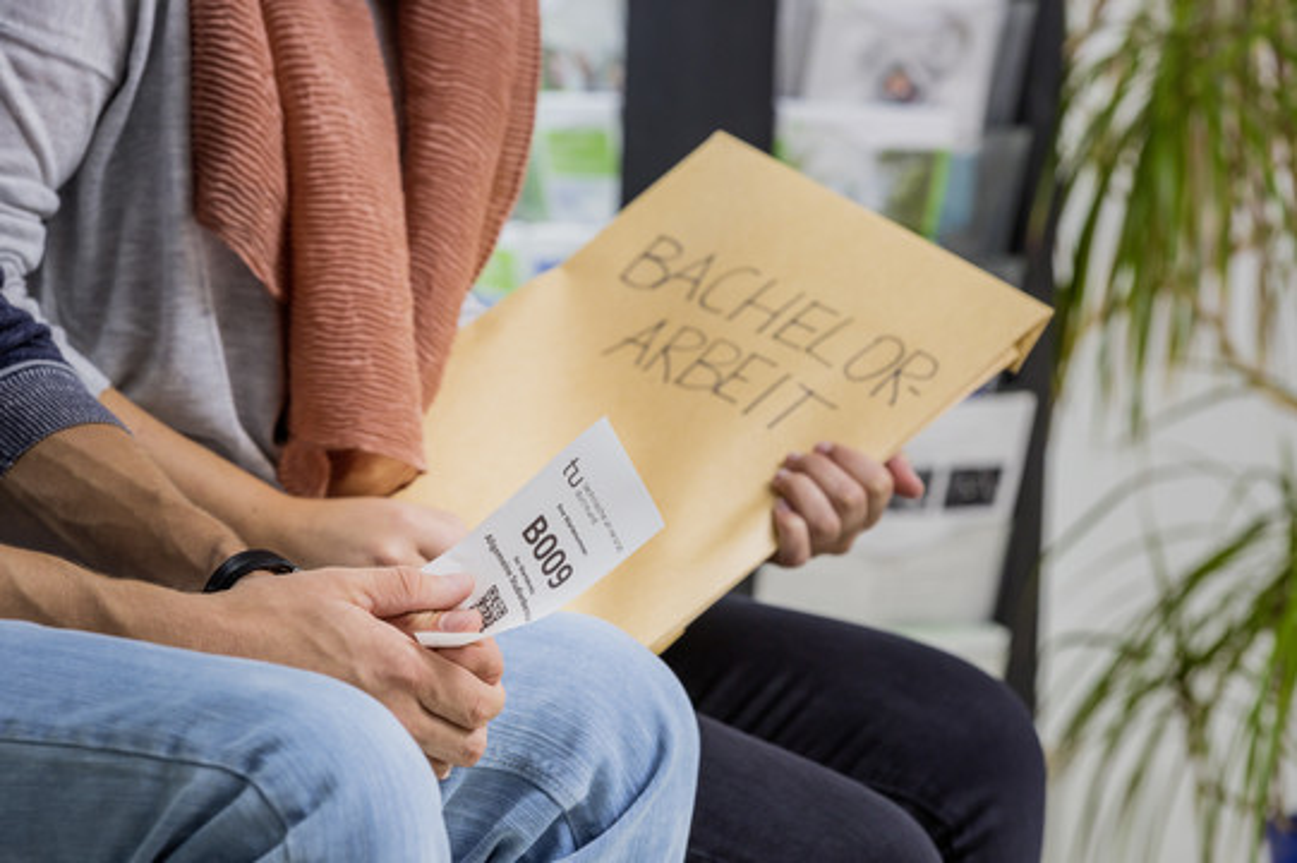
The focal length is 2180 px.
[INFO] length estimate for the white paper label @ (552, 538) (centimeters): 13.9
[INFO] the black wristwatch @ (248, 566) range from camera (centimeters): 117.4
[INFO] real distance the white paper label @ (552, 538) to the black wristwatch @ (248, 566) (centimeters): 18.0
